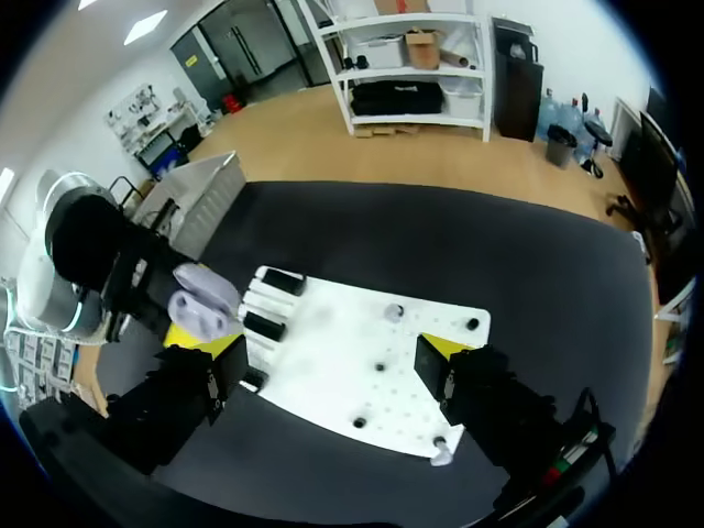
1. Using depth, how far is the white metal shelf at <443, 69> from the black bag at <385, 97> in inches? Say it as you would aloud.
twenty-three inches
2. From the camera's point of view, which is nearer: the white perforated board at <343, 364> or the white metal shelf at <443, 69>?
the white perforated board
